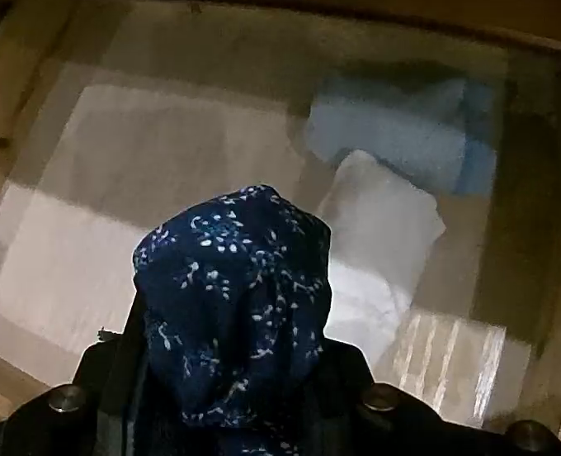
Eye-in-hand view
Measured in 3D, the distance from the surface at (x=544, y=245) to the surface at (x=461, y=311) is six centimetres.
The surface at (x=302, y=337) appears at a camera distance of nine centimetres.
Seen from the camera, the surface at (x=541, y=347) lies at a depth of twenty-two centimetres.
The distance of the surface at (x=530, y=166) from the surface at (x=541, y=347) is about ten centimetres.
The scene depth at the surface at (x=530, y=166) is twenty-six centimetres.
